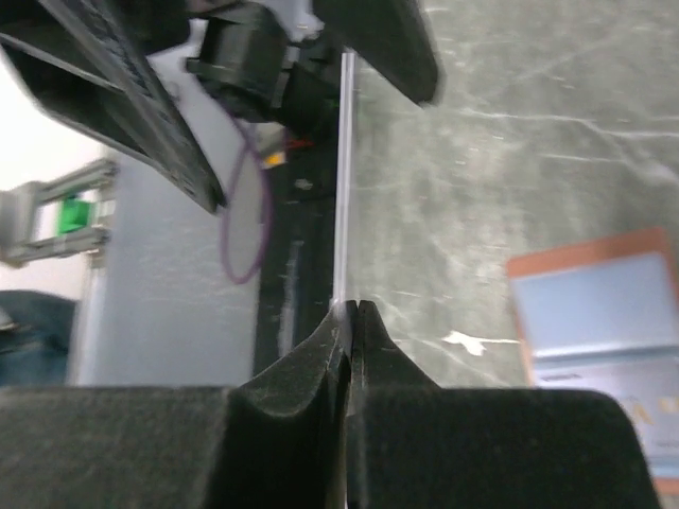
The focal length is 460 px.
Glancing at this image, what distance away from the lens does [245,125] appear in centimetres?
59.2

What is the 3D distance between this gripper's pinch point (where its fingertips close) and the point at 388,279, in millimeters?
270

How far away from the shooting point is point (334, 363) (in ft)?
0.300

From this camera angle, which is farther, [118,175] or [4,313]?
[4,313]

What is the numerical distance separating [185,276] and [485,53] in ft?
1.480

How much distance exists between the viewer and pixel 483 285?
357 millimetres

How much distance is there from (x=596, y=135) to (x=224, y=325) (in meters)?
0.430

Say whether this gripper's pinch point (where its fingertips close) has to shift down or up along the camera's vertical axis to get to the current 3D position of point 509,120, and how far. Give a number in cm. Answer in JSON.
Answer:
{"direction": "up", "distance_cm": 12.8}

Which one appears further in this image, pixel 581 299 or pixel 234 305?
pixel 234 305

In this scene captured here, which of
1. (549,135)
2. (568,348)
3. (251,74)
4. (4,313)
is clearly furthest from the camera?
(4,313)

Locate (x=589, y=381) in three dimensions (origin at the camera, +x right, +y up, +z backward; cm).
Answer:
(16.2, -8.2, -28.7)

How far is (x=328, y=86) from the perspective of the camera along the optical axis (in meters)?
0.477

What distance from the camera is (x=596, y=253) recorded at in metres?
0.303

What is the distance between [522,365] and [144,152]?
0.946 ft

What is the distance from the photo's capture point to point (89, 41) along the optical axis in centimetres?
12.3

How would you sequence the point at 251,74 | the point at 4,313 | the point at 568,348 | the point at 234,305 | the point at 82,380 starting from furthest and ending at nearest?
the point at 4,313
the point at 82,380
the point at 234,305
the point at 251,74
the point at 568,348

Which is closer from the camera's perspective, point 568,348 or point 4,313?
point 568,348

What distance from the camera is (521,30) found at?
372mm

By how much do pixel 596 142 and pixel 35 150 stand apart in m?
1.774

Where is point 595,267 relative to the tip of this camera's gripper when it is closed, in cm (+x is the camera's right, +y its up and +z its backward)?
(16.9, 0.9, -15.0)

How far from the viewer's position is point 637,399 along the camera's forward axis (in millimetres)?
271

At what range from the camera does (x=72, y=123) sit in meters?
0.153

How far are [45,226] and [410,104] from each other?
824 mm

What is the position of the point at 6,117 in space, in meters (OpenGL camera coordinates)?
(-1.157, 0.480, -1.678)

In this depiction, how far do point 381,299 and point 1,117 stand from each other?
181.6 centimetres

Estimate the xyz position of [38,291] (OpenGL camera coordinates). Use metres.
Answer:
(-0.656, -0.080, -1.051)

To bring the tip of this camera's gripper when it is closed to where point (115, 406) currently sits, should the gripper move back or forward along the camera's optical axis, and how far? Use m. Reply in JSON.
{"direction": "back", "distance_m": 0.116}
